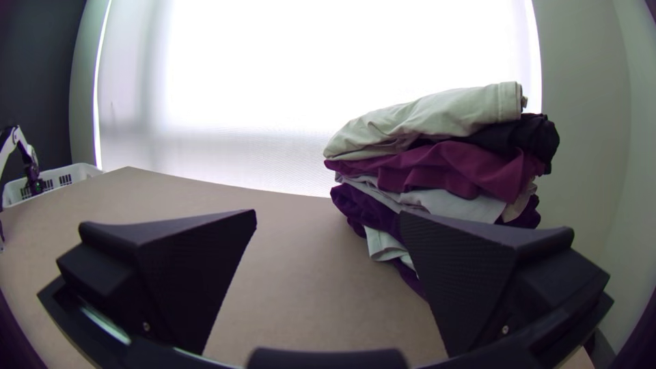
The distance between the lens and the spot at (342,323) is 203 mm.
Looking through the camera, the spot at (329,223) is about 442 mm away.
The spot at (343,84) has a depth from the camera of 609 mm.
